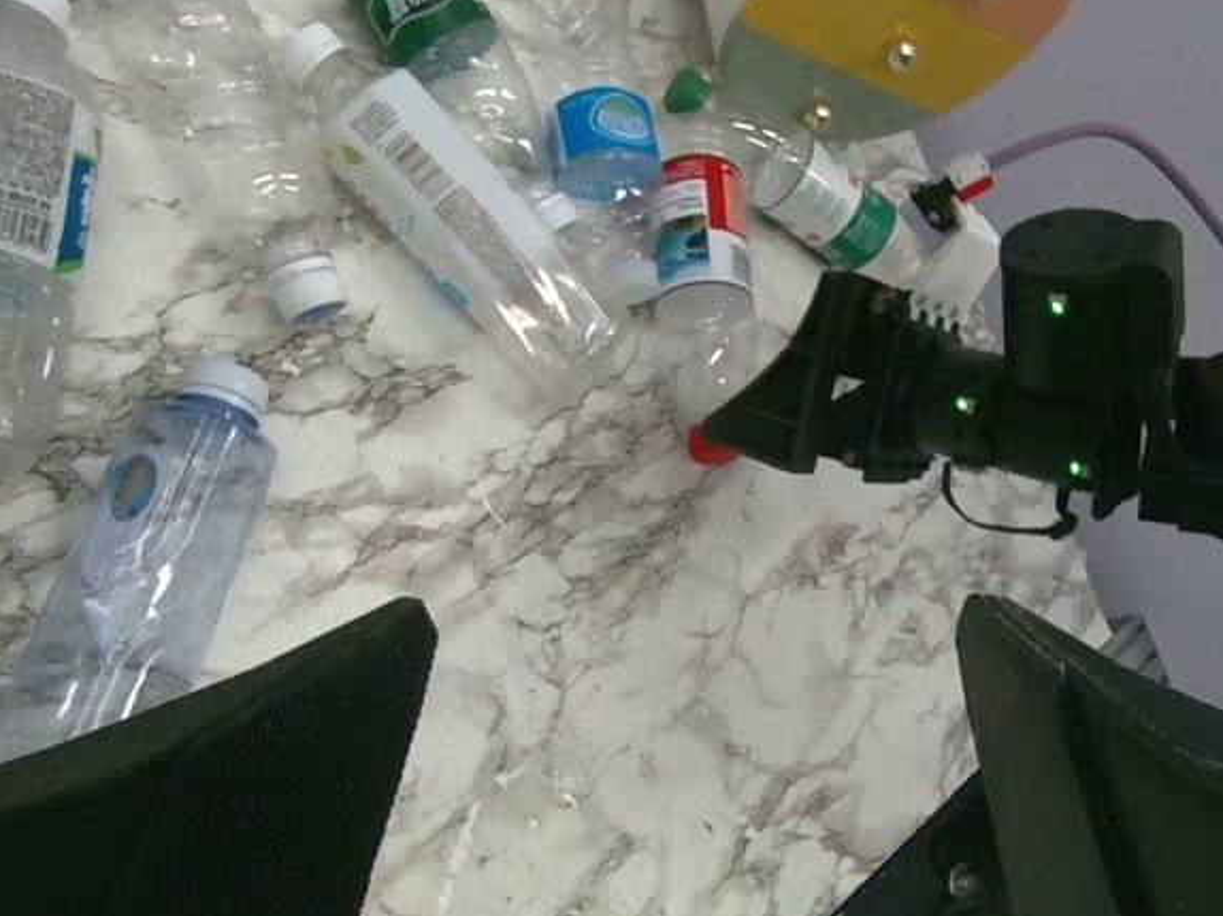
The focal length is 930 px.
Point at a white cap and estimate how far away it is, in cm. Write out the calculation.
Position in the image: (305, 286)
Edge pixels: (275, 303), (338, 277)
Size in pixels = √((338 - 275)² + (303 - 277)²) = 68 px
True size ≈ 2.9 cm
Distance = focal length · true size / size in pixels = 930 · 2.9 / 68 = 39.7 cm
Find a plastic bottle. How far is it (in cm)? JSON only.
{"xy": [116, 642], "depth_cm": 32.8}
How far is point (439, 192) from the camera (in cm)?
44.9
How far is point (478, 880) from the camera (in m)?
0.43
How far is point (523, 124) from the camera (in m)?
0.51
